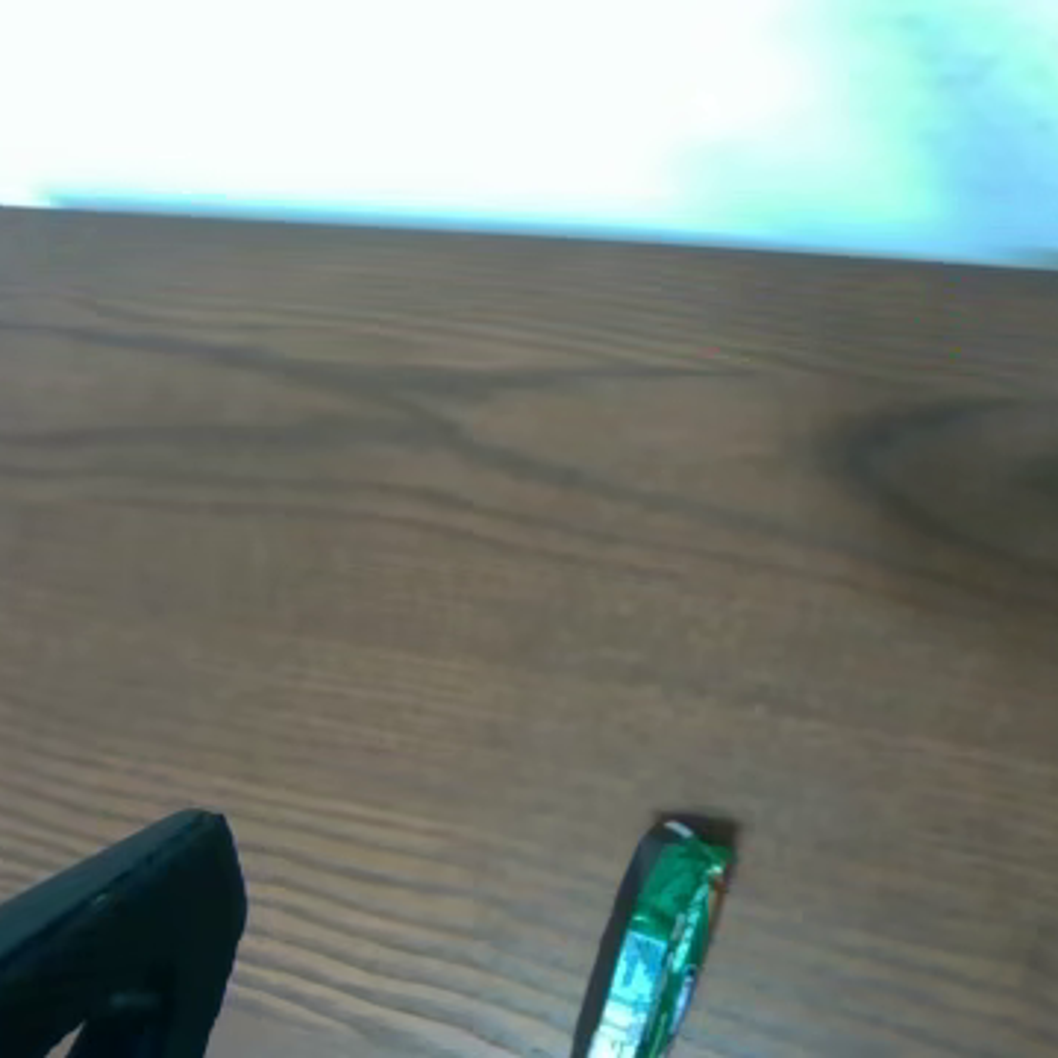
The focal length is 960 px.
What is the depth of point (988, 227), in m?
0.432
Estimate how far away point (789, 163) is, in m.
0.422
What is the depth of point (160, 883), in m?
0.082
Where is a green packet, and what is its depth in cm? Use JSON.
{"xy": [656, 930], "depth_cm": 31.9}
